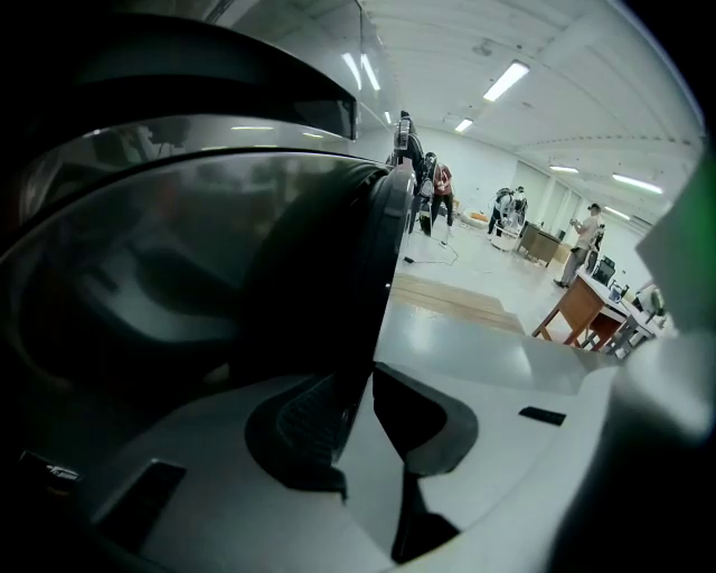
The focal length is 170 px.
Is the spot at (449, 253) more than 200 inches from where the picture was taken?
no
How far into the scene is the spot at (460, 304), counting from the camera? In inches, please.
49.3 inches
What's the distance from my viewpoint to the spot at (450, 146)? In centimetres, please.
366.6 centimetres
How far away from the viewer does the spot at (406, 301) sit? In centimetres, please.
116.9 centimetres
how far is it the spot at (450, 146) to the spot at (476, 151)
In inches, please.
32.0 inches
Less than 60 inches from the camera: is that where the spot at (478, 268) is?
no
